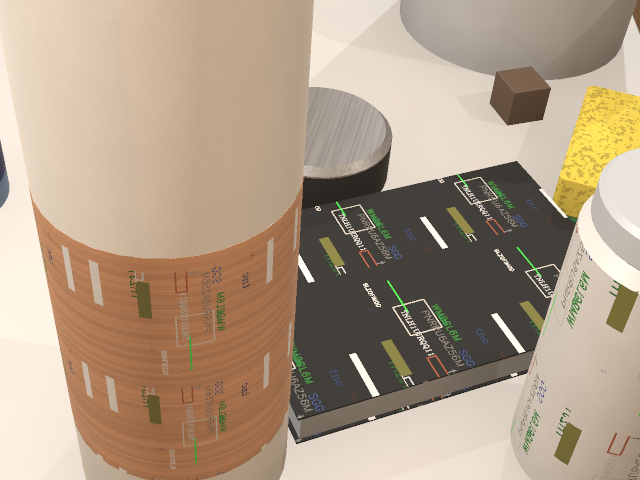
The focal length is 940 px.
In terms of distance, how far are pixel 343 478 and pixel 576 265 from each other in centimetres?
14.0

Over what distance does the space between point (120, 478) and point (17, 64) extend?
6.91 inches

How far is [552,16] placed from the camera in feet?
2.00

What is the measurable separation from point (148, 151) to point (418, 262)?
253 mm

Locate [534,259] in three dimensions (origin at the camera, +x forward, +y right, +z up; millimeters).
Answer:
(484, 110, -10)

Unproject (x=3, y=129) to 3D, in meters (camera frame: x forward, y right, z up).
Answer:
(0.569, -0.193, 0.067)

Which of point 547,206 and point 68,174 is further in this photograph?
point 547,206

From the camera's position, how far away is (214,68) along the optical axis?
9.19 inches

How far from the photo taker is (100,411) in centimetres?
33.1

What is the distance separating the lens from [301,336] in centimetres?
43.5

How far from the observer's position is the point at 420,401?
433 millimetres

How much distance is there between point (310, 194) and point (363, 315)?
9.1 centimetres

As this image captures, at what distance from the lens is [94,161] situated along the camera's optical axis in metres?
0.25

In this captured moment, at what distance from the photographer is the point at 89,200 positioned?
0.26 metres

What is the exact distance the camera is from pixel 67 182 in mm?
260

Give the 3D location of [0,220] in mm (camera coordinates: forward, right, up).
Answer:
(508, -174, 11)

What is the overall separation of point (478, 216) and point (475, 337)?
88 millimetres

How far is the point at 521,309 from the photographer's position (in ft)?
1.50

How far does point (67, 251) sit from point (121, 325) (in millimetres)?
29
